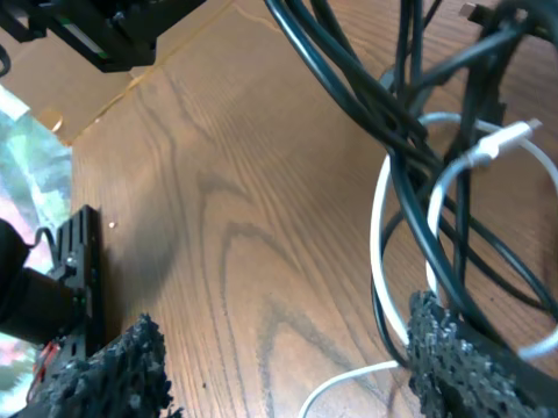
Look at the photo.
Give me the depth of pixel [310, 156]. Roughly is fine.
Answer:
~0.37 metres
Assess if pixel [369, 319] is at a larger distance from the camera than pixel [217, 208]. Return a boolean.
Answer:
false
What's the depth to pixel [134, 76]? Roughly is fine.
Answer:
~0.81 metres
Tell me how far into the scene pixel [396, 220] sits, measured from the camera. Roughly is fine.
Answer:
~0.27 metres
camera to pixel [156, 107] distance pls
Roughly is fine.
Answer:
~0.68 metres
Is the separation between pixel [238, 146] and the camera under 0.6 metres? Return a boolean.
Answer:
true
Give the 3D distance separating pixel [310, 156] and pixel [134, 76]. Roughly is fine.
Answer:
~0.61 metres
